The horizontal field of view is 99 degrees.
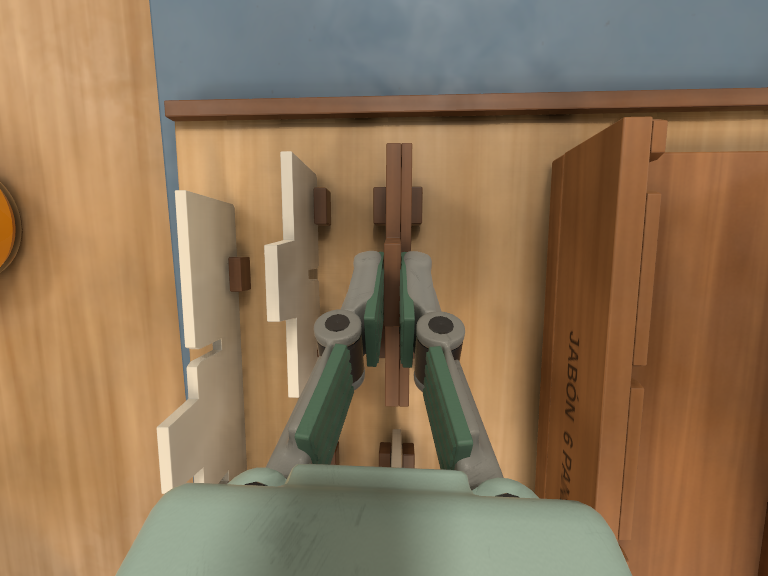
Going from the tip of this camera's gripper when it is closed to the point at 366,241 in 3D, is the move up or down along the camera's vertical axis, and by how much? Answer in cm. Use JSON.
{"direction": "up", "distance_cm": 3.3}

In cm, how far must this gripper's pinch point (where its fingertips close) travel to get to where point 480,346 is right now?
10.8

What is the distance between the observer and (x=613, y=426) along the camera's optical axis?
150mm

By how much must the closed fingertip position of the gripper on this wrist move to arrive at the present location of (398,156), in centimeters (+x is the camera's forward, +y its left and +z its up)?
(1.5, -0.3, 6.3)

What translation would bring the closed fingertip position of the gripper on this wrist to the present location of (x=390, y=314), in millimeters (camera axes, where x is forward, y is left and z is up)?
(-2, 1, -8)

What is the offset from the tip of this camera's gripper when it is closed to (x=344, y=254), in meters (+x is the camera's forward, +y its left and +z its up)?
(0.079, 0.029, 0.024)

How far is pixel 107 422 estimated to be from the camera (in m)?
0.294

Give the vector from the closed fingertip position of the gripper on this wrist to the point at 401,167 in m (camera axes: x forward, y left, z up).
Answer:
(0.015, -0.005, 0.058)

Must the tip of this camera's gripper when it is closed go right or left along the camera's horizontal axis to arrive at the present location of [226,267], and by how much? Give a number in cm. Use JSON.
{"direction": "left", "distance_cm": 10.2}

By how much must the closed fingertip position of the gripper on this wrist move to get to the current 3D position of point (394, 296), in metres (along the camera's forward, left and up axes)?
(-0.003, -0.001, -0.001)

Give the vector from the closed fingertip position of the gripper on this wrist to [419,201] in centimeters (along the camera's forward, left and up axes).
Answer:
(6.0, -1.8, 5.4)

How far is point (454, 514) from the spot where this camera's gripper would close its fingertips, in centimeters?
9.3

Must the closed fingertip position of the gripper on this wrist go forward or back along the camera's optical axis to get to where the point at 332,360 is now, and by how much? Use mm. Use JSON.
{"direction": "back", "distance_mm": 45}

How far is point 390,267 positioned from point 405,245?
27mm

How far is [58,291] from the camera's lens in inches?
11.12

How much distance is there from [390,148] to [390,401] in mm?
121

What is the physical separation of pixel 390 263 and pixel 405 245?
0.026 meters

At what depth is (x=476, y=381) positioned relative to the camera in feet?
0.725

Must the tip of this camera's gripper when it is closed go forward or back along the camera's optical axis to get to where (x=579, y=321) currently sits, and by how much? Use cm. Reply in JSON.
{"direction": "forward", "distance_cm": 3.3}

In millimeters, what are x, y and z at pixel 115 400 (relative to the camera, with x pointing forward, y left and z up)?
(291, 238, -100)
